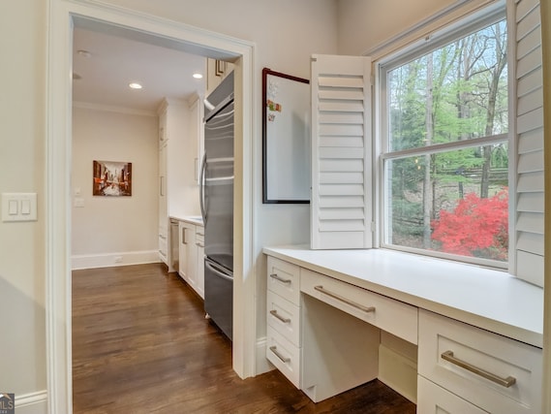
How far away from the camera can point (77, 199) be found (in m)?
4.65

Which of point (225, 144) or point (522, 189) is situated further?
point (225, 144)

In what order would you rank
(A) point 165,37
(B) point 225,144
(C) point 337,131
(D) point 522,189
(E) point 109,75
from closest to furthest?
1. (D) point 522,189
2. (A) point 165,37
3. (C) point 337,131
4. (B) point 225,144
5. (E) point 109,75

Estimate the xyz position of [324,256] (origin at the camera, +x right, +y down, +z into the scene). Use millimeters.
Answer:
(273, 277, 1637)

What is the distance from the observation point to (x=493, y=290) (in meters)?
1.06

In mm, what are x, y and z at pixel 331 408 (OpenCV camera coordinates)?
(301, 1093, 1587)

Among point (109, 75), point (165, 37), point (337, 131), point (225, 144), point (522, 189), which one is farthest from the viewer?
point (109, 75)

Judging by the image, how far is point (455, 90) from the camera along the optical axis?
63.6 inches

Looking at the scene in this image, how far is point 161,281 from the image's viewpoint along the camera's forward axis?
3.93 meters

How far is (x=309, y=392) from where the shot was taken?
1649 mm

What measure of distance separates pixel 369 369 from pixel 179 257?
292cm

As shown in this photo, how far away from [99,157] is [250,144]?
414 centimetres

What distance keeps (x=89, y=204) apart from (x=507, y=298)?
214 inches

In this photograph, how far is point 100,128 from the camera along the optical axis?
188 inches

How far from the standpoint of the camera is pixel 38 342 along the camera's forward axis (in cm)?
132

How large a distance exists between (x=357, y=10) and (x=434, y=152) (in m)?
1.17

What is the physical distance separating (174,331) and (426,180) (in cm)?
226

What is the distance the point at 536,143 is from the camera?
1103 millimetres

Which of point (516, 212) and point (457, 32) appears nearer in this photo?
point (516, 212)

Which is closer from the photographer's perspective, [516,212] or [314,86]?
[516,212]

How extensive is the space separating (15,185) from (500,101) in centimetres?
229

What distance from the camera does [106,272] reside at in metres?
4.35

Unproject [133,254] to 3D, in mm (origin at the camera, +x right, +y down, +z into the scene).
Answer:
(-2530, 841, 5019)
